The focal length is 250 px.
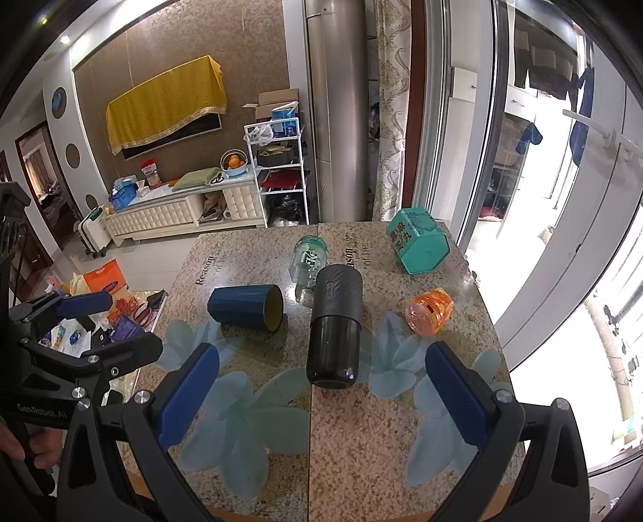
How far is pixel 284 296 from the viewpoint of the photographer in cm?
44.5

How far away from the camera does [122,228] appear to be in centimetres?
180.0

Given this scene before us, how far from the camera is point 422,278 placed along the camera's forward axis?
45.2 centimetres

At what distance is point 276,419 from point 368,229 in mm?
441

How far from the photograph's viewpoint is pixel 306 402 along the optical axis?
0.310m

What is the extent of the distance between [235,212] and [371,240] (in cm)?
151.5

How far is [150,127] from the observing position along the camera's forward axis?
1.346 meters

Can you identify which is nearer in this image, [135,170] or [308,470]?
[308,470]

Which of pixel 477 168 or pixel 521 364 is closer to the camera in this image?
pixel 521 364

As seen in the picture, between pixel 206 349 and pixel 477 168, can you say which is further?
pixel 477 168

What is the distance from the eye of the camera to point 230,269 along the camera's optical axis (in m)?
0.502

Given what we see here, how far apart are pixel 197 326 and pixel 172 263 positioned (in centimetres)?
159.6

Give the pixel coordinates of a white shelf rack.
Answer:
(277, 173)

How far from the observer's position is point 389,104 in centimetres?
102.3

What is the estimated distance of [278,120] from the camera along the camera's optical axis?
119.9cm

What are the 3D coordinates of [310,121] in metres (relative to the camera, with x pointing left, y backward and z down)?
(0.080, -1.336, -0.945)

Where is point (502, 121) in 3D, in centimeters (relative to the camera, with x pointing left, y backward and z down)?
(-64.2, -58.1, -54.4)

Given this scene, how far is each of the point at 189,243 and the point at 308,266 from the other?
70.83 inches
